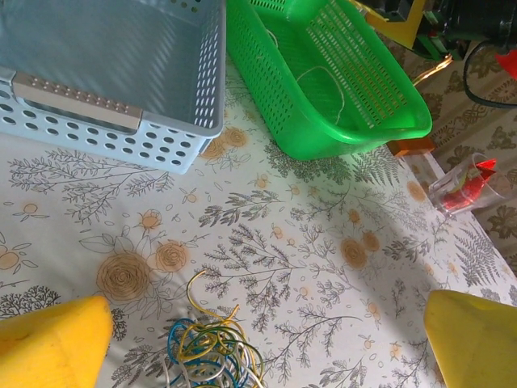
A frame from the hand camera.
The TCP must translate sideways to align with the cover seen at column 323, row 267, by 0.07 metres right.
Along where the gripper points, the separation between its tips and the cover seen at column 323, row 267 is 0.21 metres.
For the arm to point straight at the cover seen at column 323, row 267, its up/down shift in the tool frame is 0.15 metres down.
